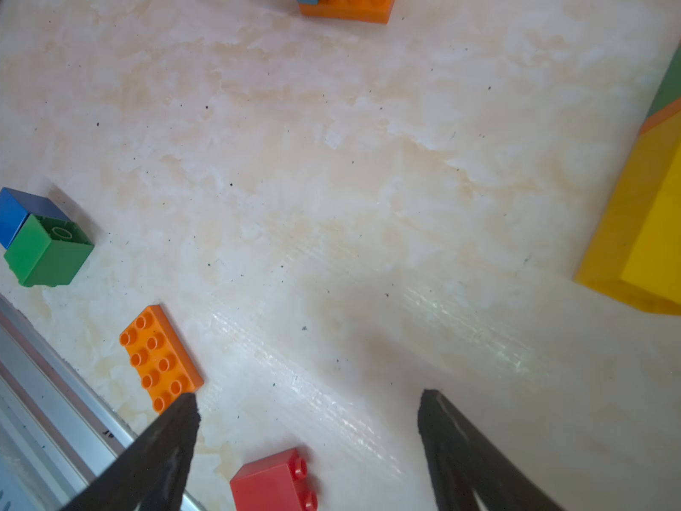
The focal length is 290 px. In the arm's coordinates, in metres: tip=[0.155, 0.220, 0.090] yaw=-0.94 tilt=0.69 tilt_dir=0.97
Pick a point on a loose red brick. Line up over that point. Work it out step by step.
Loose red brick: at (276, 480)
Spot straight below the gripper: (342, 362)
Error right in the picture: about -0.035 m
Error up in the picture: about -0.058 m
Picture right, in the arm's axes = (cos(yaw), sin(yaw)) = (cos(-0.94), sin(-0.94)) = (0.590, -0.808)
Picture up, in the arm's axes = (-sin(yaw), cos(yaw)) = (0.808, 0.590)
Move = error right * picture right + error up * picture up = -0.035 * (0.590, -0.808) + (-0.058) * (0.808, 0.590) = (-0.068, -0.006) m
Goal = tip + move = (0.155, 0.220) + (-0.068, -0.006) = (0.087, 0.214) m
Length of the move = sqrt((-0.068)^2 + (-0.006)^2) = 0.068 m
Already lined up (within 0.02 m)? 0.068 >= 0.02, so no
